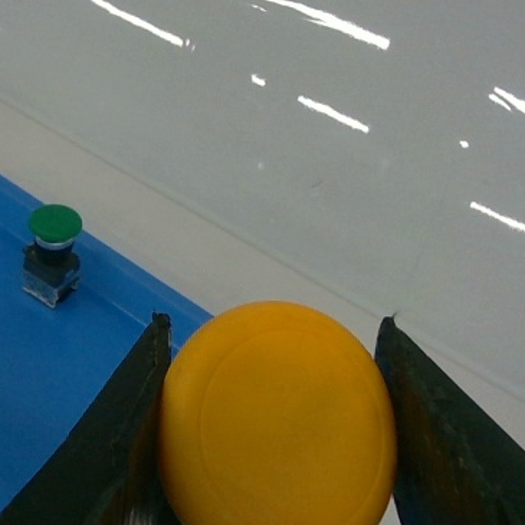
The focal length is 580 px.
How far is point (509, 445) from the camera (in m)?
0.073
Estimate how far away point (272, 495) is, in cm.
7.6
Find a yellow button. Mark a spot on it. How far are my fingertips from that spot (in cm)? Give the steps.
Where the fingertips would meet: at (266, 345), depth ≈ 10.1 cm
Yellow button: at (278, 426), depth ≈ 8.0 cm
Ahead = object depth - fingertip depth = 8.0 - 10.1 = -2.1 cm
Right of the fingertips ≈ 0.0 cm
Down from the fingertips ≈ 0.7 cm
Total distance = sqrt(ahead^2 + right^2 + down^2) = sqrt((-2.1)^2 + 0.0^2 + 0.7^2) = 2.2 cm
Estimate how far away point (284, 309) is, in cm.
9.0
